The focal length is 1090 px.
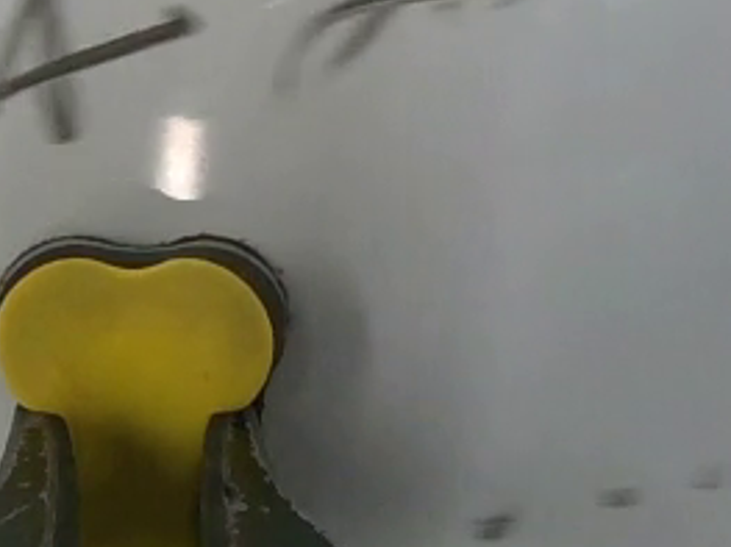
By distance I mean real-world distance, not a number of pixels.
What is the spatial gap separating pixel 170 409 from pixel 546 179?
5.5 centimetres

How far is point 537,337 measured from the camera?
0.151m

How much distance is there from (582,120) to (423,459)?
5.2cm

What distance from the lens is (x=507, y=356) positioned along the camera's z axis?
15.2cm

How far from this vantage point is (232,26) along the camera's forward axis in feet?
0.443

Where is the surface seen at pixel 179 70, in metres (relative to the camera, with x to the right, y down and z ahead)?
(-0.024, -0.026, 0.137)

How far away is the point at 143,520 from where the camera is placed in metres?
0.134

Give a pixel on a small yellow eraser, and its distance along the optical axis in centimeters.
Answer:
(134, 345), 12.7 centimeters

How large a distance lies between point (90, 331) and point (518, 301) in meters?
0.057

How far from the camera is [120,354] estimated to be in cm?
12.7

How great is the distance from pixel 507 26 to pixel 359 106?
20mm

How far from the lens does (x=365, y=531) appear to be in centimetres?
16.3

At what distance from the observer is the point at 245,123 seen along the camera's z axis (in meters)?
0.140

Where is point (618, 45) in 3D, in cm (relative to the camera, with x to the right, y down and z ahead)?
(3.0, -2.7, 13.6)

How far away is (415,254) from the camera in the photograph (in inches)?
5.76
